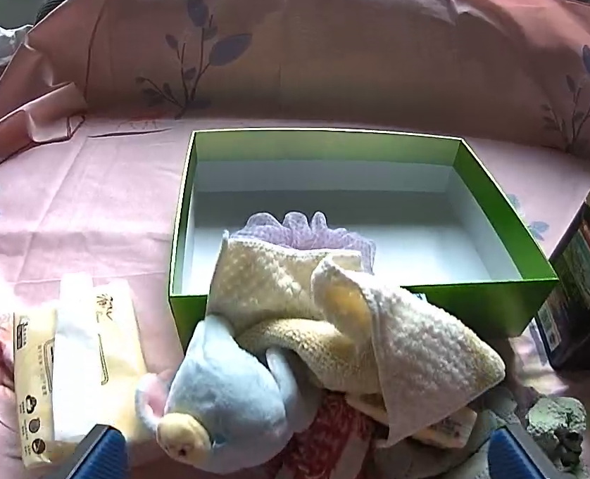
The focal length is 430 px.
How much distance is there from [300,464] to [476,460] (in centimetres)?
10.5

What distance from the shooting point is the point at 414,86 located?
0.567 metres

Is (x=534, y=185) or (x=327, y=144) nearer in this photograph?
(x=327, y=144)

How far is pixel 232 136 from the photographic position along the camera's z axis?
385mm

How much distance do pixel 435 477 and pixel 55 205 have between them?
41.6cm

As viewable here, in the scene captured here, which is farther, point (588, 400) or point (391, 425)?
point (588, 400)

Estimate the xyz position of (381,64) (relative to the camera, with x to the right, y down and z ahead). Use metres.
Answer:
(0.116, -0.246, 0.557)

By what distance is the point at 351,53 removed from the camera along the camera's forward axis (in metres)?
0.550

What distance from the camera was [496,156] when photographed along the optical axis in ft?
1.747

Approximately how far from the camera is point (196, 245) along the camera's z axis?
0.368 metres

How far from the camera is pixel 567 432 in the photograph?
0.726 feet

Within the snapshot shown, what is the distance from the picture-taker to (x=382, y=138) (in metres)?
0.405

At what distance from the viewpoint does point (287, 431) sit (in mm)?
197

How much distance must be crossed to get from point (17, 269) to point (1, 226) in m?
0.070

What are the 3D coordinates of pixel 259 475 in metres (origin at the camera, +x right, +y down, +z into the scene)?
(-0.023, 0.143, 0.234)

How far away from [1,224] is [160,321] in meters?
0.224

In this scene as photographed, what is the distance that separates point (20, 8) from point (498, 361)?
4.182ft

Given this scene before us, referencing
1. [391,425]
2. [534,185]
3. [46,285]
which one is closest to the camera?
[391,425]

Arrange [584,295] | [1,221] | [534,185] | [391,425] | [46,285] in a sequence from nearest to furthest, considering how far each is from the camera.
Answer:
[391,425] < [584,295] < [46,285] < [1,221] < [534,185]

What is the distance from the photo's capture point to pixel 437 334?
19.5 centimetres

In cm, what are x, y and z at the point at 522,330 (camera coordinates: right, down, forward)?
(18.5, 6.9, 31.1)

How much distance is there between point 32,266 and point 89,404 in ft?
0.637
